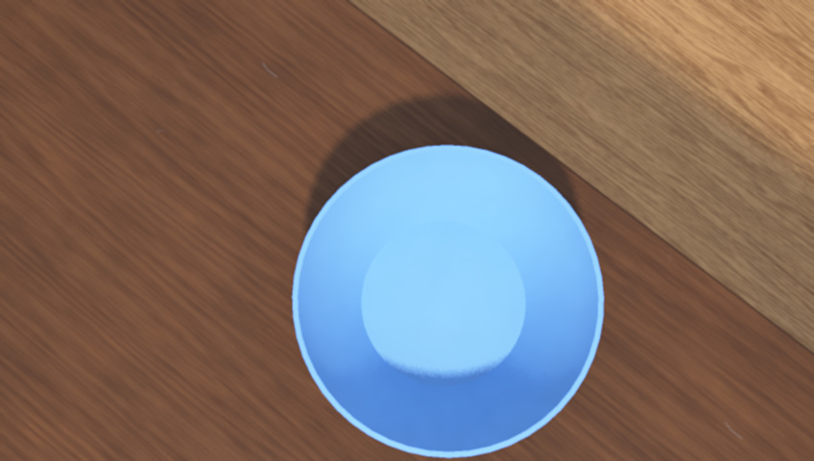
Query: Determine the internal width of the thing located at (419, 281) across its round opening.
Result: about 146 mm
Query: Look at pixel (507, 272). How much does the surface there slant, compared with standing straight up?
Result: about 90°
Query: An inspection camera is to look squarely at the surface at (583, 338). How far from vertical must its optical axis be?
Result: about 65°
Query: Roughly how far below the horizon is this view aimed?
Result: about 82°
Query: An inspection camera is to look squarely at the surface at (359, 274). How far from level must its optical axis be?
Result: about 36°
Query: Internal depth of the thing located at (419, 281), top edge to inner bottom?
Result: about 47 mm
